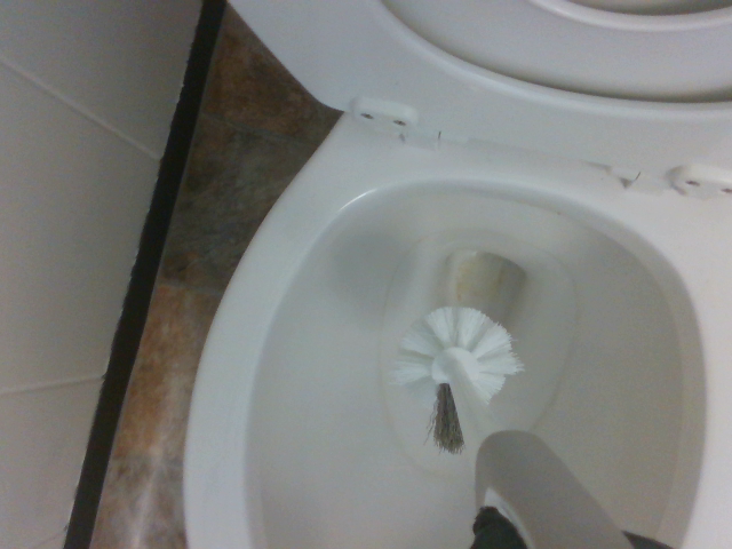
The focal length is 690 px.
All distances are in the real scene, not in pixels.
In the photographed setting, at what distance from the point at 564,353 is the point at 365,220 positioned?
236mm

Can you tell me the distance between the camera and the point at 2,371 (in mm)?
605

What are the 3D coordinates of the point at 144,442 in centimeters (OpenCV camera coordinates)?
(-27.0, 21.0, 84.8)

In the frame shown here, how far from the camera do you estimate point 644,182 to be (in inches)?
15.83

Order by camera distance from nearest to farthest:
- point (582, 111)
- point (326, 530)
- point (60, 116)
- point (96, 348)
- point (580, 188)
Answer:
1. point (582, 111)
2. point (580, 188)
3. point (326, 530)
4. point (60, 116)
5. point (96, 348)

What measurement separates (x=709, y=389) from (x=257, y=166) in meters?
0.60

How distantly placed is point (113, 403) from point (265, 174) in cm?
32.8

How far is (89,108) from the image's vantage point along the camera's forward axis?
66.1cm

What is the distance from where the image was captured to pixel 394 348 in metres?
0.62

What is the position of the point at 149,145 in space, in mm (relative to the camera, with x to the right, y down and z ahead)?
(-247, -140, 791)

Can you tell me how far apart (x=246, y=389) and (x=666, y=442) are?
10.71 inches

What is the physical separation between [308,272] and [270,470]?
141 mm

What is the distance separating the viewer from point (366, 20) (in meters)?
0.31

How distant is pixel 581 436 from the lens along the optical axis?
0.55 metres

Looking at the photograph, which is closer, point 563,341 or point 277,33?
point 277,33

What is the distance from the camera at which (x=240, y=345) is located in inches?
17.59

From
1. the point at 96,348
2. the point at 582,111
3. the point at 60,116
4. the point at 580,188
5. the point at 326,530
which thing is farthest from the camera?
the point at 96,348

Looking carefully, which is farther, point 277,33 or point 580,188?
point 580,188

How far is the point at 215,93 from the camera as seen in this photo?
88.3 cm

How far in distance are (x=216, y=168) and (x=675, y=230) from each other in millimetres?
595

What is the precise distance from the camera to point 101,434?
0.80m

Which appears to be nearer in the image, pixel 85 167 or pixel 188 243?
pixel 85 167

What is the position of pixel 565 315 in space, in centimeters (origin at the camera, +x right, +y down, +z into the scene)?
(17.1, 4.0, 60.1)
